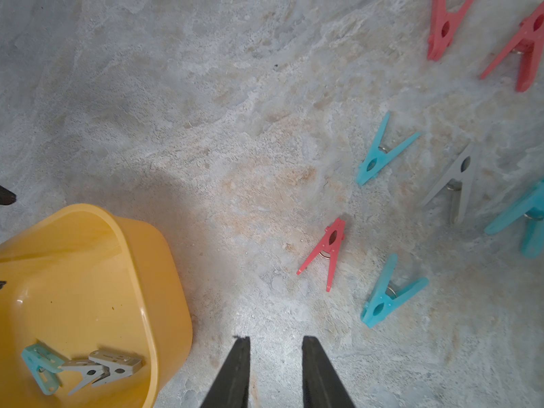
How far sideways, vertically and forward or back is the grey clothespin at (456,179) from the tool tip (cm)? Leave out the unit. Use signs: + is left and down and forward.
[-13.6, -3.3, +10.5]
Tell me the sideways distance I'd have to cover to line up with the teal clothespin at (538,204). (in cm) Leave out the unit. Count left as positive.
-17.6
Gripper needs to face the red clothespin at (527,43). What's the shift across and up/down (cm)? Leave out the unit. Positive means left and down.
[-17.7, -11.7]
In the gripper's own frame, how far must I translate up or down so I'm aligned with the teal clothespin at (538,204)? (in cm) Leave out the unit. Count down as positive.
-2.5
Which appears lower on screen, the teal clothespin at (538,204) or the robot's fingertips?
the robot's fingertips
